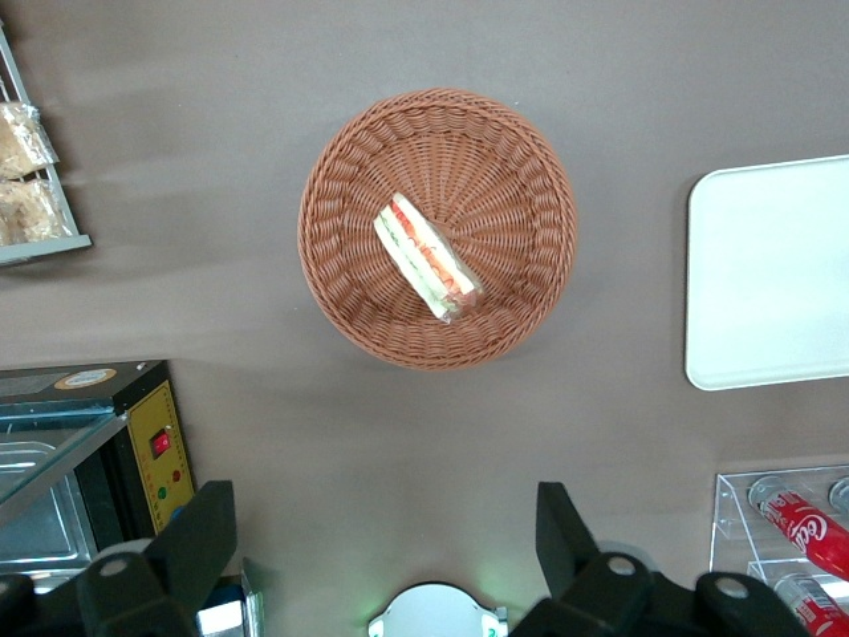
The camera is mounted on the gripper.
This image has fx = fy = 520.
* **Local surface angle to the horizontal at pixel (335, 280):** 56 degrees
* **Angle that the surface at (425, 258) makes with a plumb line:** 57 degrees
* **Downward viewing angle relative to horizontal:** 75 degrees
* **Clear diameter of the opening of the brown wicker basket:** 27.4 cm
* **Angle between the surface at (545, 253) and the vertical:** 32 degrees
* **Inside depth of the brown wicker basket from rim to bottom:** 4.2 cm
